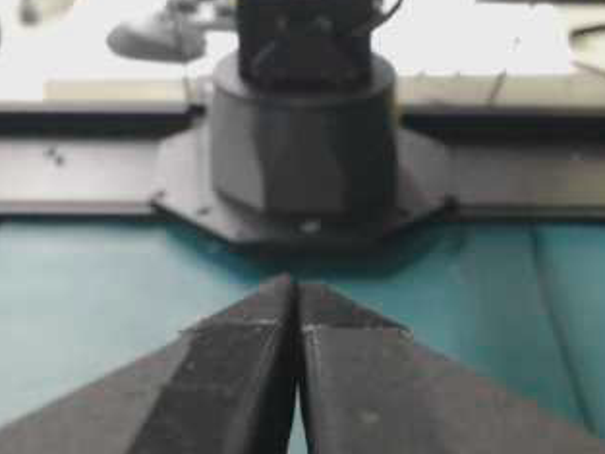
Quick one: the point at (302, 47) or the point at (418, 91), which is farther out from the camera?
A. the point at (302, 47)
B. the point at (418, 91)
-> B
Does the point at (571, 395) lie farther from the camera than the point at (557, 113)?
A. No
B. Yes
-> A
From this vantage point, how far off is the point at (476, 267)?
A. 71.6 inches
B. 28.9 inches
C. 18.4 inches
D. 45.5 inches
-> B
